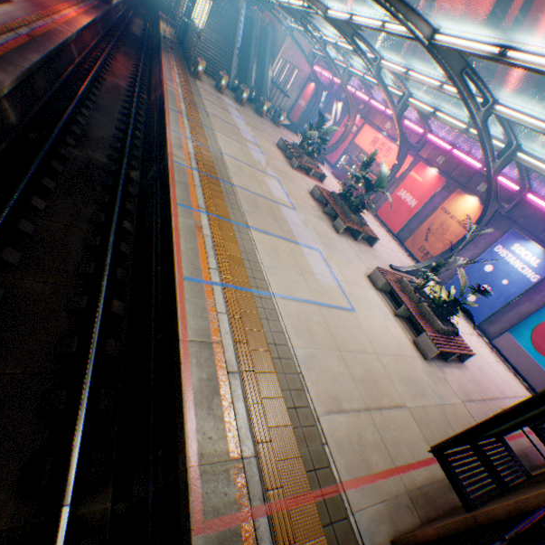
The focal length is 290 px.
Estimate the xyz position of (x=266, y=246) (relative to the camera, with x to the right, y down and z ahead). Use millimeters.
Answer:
(-201, -851, 9305)

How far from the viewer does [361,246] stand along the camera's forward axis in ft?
47.8

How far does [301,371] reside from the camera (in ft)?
20.2

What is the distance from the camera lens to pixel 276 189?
45.8 feet

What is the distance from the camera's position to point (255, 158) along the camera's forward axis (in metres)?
15.9

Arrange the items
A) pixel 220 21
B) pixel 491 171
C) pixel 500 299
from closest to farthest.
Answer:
pixel 491 171, pixel 500 299, pixel 220 21

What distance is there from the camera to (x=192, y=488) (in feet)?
12.2

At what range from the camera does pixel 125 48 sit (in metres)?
23.6

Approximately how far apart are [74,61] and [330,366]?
19.4 m

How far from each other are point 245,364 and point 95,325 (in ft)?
9.54

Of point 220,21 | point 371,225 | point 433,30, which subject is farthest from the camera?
point 220,21

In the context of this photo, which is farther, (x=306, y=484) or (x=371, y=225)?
(x=371, y=225)

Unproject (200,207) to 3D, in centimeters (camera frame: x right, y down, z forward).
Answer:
(-222, -201, 894)

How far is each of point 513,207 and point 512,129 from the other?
188 inches

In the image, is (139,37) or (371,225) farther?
(139,37)

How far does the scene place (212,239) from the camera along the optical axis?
26.3ft

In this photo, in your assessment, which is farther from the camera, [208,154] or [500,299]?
[500,299]

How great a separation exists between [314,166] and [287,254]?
12.3m

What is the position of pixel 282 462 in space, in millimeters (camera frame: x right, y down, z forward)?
(157, 2975, 4554)

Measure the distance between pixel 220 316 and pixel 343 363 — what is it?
3288 millimetres

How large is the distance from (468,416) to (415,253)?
1138cm

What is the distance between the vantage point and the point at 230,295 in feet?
22.1

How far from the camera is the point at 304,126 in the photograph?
104ft
